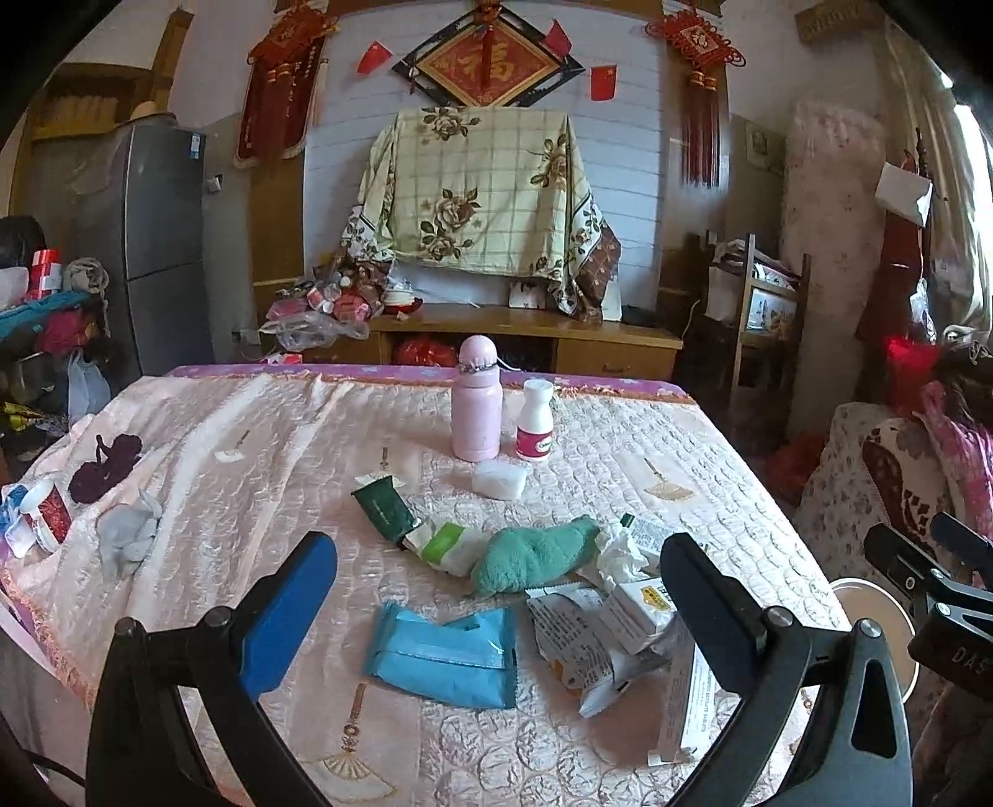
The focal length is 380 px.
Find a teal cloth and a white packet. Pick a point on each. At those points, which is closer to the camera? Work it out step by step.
Teal cloth: pixel (534, 553), depth ≈ 32.6 cm
White packet: pixel (499, 479), depth ≈ 44.7 cm
Compare the depths: 32.6 < 44.7
Closer: teal cloth
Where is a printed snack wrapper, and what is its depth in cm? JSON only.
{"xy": [577, 651], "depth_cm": 25.4}
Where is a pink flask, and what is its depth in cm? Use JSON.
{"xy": [475, 400], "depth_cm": 48.4}
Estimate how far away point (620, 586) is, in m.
0.255
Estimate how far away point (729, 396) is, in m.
1.316
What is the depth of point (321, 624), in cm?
28.1
